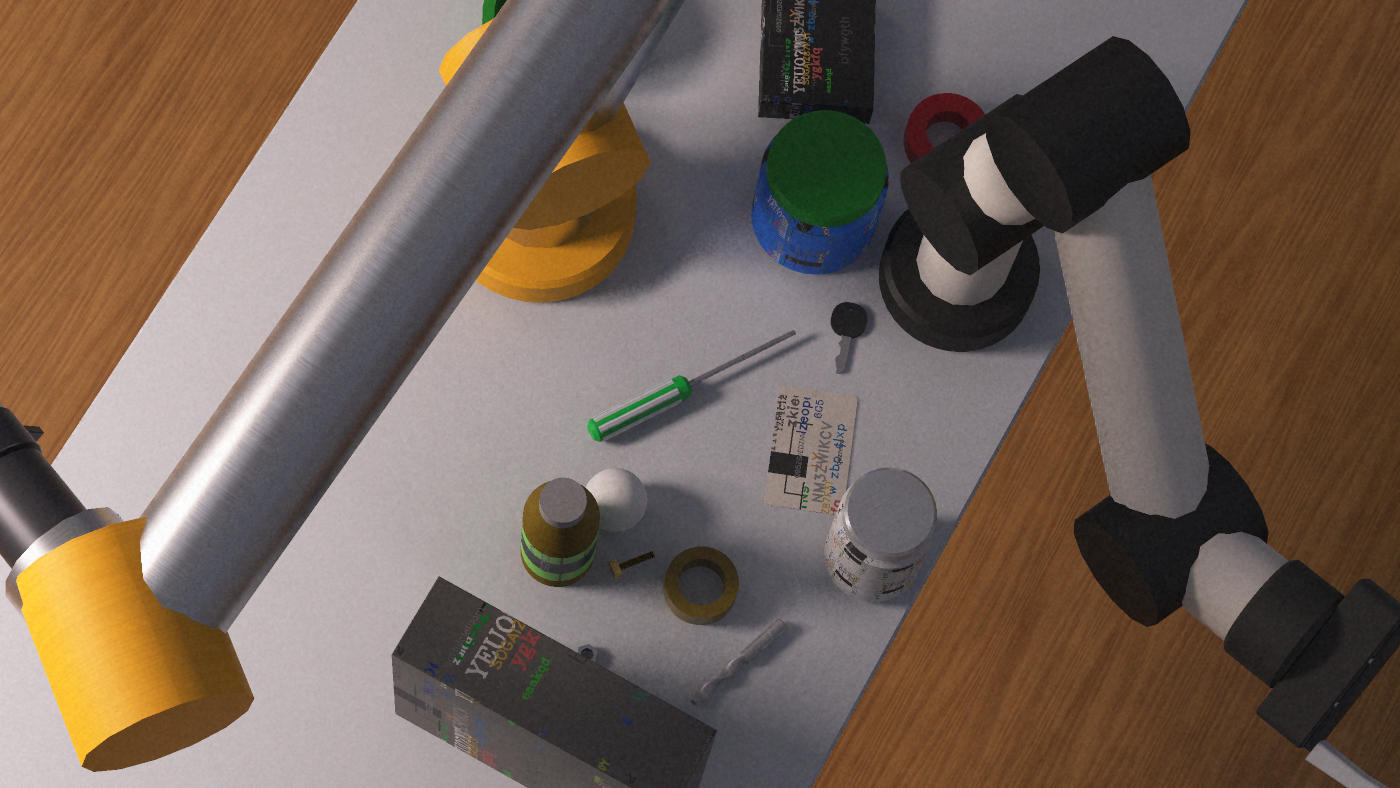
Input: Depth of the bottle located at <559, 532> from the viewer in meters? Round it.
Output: 2.2m
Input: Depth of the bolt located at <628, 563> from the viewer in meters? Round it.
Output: 2.3m
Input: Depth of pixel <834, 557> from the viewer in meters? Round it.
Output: 2.3m
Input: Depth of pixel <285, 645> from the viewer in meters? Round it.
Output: 2.3m
